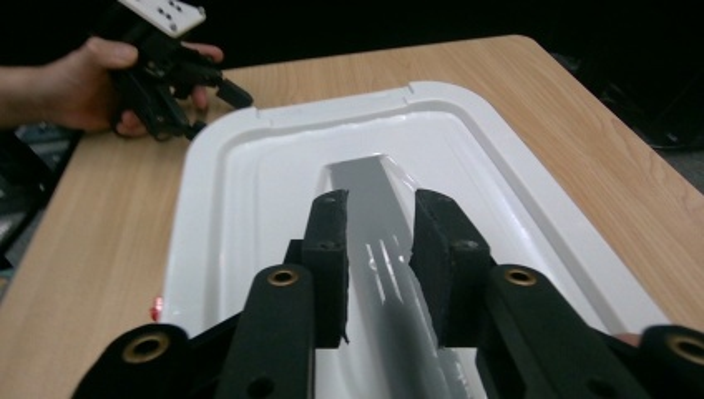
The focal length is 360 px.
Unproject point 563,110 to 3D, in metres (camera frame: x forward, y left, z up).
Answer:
(0.407, -0.242, 0.100)

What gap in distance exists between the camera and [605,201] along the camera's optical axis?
12.58 inches

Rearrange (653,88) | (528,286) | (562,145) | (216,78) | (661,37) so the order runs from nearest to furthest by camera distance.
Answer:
(528,286) < (562,145) < (216,78) < (661,37) < (653,88)

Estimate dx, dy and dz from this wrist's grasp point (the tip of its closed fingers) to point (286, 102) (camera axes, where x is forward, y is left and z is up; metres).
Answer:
(0.325, 0.087, 0.124)

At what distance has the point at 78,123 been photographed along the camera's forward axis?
38.2cm

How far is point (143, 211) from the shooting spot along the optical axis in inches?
13.19

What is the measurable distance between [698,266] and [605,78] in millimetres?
1267

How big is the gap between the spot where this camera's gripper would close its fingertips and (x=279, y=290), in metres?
0.052

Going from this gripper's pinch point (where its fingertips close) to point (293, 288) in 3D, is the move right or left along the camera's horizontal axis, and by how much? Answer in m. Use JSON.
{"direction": "left", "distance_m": 0.020}

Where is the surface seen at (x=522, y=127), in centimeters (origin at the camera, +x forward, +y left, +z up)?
(39.1, -18.6, 7.8)

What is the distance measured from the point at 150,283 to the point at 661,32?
1.426 meters

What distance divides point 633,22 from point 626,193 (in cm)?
113.6

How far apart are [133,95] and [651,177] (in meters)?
0.486

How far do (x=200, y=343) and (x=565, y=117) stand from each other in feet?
1.454

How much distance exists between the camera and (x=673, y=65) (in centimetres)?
105.5

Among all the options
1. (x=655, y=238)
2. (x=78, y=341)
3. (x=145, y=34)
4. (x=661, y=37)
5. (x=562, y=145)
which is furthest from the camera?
(x=661, y=37)

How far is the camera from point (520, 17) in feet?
3.613

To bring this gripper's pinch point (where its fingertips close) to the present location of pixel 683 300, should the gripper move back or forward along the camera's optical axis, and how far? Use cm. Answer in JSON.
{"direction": "forward", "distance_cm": 14.7}

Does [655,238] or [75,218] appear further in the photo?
[75,218]

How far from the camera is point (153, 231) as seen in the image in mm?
319

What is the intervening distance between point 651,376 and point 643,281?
0.275 metres

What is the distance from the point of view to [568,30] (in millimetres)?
1241

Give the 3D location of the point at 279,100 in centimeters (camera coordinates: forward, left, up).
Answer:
(44.2, 8.7, 12.1)

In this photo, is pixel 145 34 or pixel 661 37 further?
pixel 661 37

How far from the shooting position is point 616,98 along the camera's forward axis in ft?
4.138

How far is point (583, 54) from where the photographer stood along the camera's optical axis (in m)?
1.293

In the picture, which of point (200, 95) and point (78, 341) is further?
point (200, 95)
